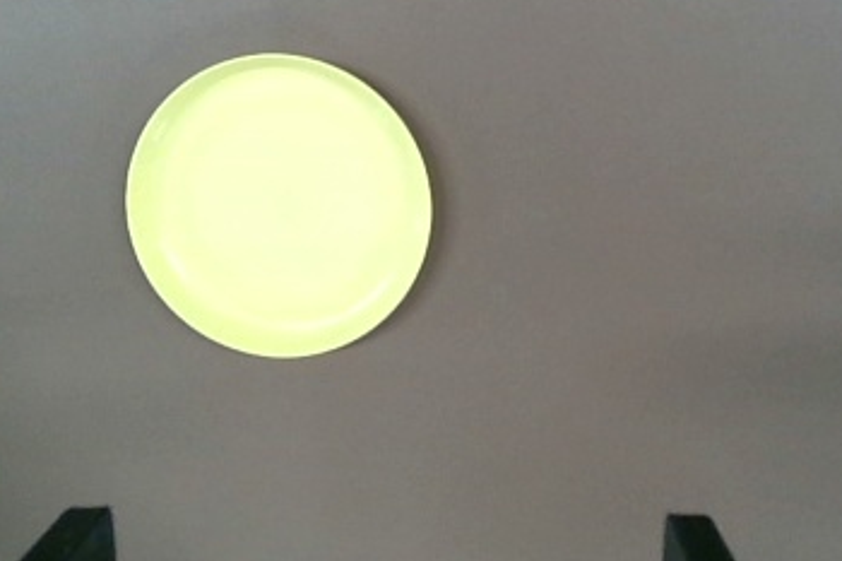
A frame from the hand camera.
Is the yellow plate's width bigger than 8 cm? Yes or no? Yes.
